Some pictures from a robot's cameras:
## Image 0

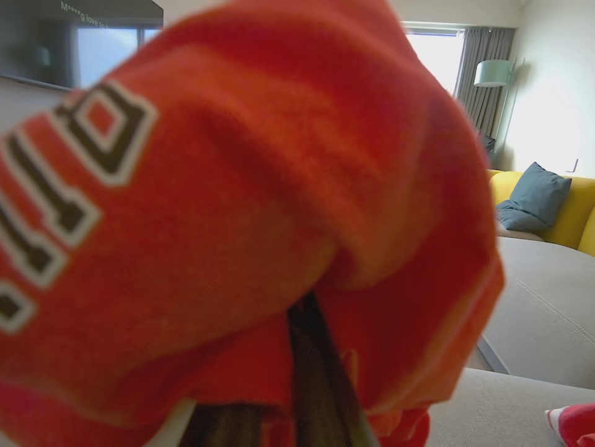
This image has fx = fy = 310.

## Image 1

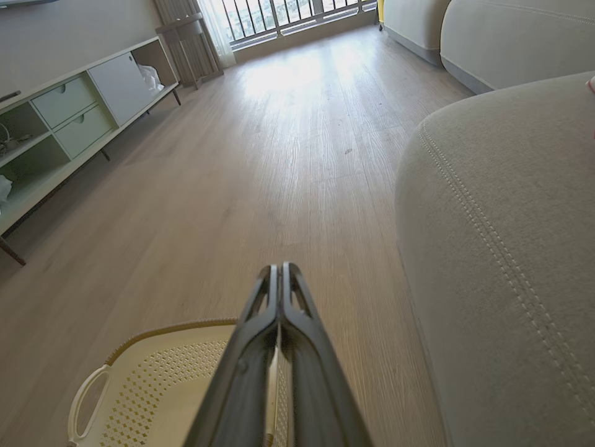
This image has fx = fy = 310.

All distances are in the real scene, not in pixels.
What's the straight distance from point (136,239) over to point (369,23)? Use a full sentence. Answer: A string stretched from point (136,239) to point (369,23) would measure 10.5 ft.
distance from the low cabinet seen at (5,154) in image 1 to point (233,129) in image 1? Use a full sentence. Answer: As the crow flies, the low cabinet seen at (5,154) in image 1 to point (233,129) in image 1 is 3.3 ft.
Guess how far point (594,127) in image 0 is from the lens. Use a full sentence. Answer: As far as I can tell, point (594,127) in image 0 is 6.5 ft from the camera.
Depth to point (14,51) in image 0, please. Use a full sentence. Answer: In camera coordinates, point (14,51) in image 0 has a depth of 4.1 ft.
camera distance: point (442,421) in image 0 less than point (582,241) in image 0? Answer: Yes
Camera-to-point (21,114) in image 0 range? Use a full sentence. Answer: Along the camera's viewing axis, point (21,114) in image 0 is 4.5 ft out.
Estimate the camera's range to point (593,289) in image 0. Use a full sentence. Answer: Along the camera's viewing axis, point (593,289) in image 0 is 2.9 ft out.
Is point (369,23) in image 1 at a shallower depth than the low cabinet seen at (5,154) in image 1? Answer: No
